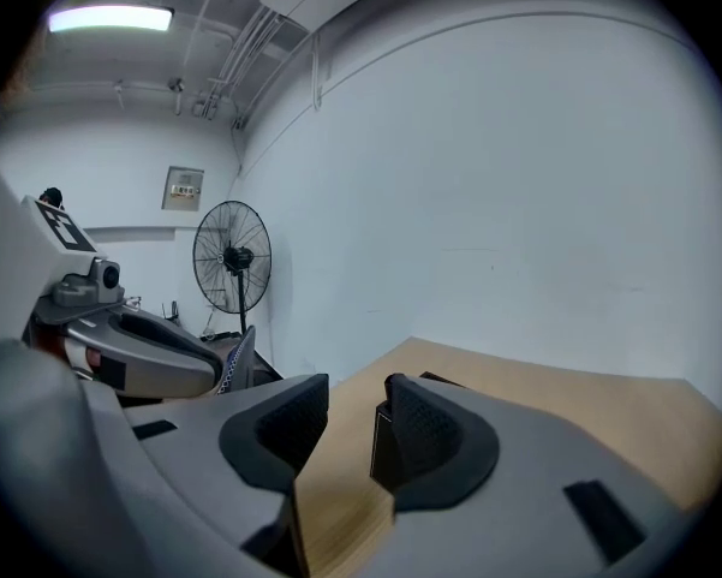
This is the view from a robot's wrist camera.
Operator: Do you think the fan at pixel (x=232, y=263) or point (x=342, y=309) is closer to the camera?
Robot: Point (x=342, y=309) is closer.
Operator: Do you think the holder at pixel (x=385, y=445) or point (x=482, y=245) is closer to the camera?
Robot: The holder at pixel (x=385, y=445) is closer.
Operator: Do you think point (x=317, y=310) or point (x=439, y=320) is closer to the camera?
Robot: Point (x=439, y=320) is closer.
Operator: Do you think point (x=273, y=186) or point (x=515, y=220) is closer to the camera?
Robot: Point (x=515, y=220) is closer.
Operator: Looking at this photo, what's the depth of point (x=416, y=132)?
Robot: Depth: 50.9 cm.
